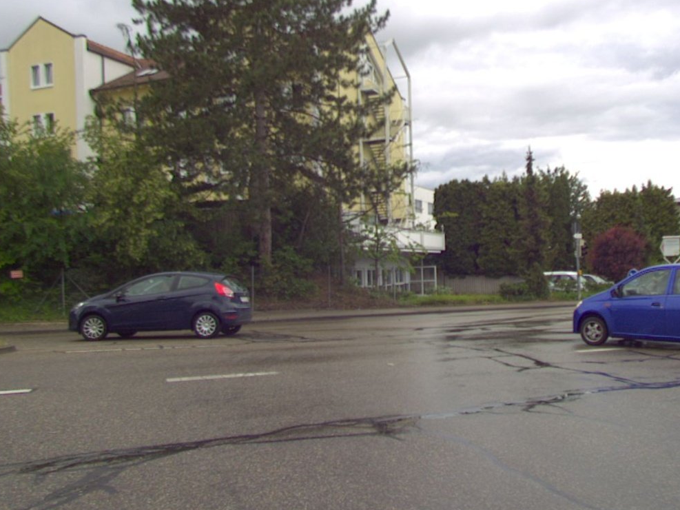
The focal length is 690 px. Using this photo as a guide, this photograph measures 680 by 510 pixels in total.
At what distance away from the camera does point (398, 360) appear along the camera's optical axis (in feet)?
30.5

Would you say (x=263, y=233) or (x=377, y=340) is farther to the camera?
(x=263, y=233)

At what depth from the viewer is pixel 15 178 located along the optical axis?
898 inches

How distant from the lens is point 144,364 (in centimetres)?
940

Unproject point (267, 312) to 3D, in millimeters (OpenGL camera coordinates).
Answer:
(-1542, -1224, -15255)

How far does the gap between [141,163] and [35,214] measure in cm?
450

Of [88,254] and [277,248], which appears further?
[277,248]

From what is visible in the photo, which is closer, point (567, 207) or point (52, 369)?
point (52, 369)

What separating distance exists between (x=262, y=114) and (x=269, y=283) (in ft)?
40.5

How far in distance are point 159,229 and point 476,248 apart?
34.8 m

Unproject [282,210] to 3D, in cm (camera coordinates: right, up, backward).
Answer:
(-224, 174, -2824)

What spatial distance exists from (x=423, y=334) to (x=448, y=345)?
1974 millimetres

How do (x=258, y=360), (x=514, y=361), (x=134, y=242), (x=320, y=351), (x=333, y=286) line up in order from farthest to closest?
(x=333, y=286) → (x=134, y=242) → (x=320, y=351) → (x=258, y=360) → (x=514, y=361)

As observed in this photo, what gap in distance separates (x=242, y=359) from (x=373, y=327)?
215 inches

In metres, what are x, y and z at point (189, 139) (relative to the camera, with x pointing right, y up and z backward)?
(-5.86, 4.45, -28.09)

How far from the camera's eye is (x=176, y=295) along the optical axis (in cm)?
1509

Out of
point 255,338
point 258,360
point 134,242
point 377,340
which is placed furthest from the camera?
point 134,242

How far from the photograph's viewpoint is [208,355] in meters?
10.1

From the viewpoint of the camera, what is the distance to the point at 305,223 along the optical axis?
29162 mm

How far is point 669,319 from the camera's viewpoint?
35.8 feet

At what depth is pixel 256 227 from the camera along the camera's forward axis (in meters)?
27.7

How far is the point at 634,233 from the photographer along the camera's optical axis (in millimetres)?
36121

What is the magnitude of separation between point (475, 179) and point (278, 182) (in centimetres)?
3071
